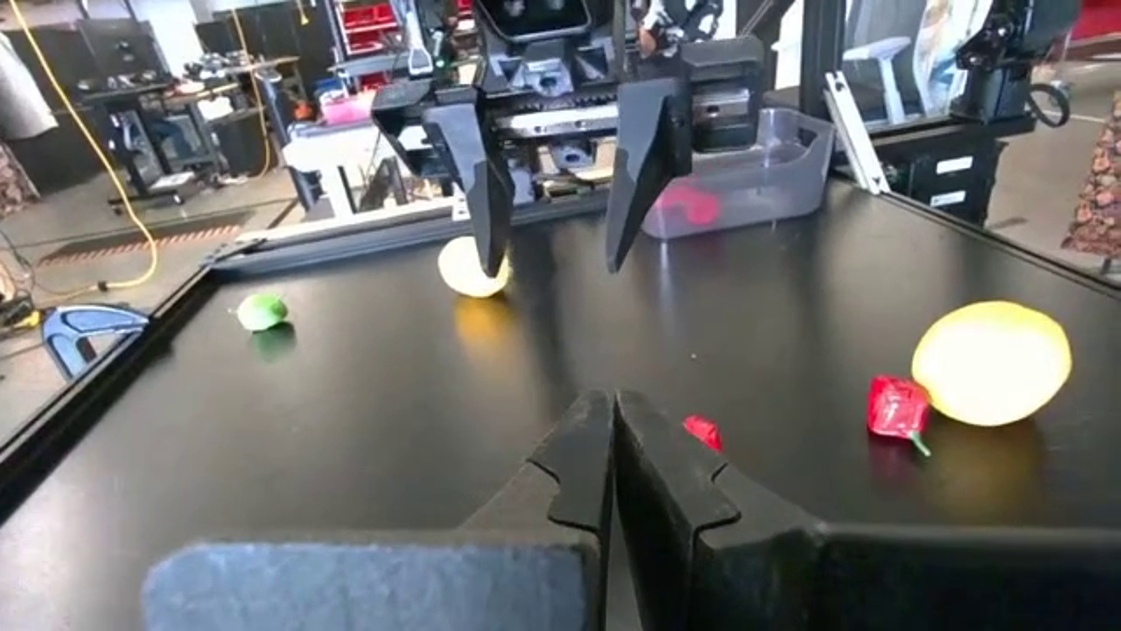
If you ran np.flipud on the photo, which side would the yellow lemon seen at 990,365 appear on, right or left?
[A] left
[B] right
[B] right
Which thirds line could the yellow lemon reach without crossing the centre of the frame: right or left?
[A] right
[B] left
[A] right
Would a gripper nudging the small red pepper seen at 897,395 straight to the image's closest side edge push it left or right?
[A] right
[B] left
[A] right
